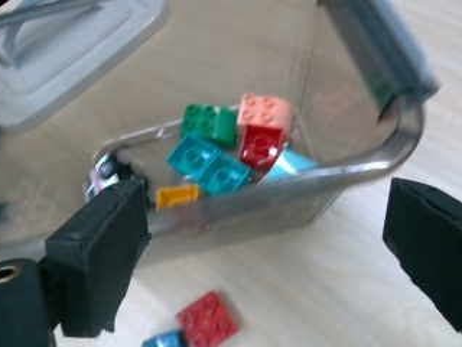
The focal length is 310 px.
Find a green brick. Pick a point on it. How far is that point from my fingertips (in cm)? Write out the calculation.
Where the fingertips would meet: pixel (262, 197), depth ≈ 11.2 cm
Green brick: pixel (210, 120), depth ≈ 27.2 cm
Forward = object depth - fingertip depth = 27.2 - 11.2 = 16.0 cm
Right of the fingertips ≈ -3.2 cm
Down from the fingertips ≈ -5.5 cm
Distance = √(forward² + right² + down²) = √(16.0² + (-3.2)² + (-5.5)²) = 17.2 cm
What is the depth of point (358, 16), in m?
0.168
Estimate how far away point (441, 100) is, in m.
0.288
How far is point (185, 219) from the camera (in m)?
0.127
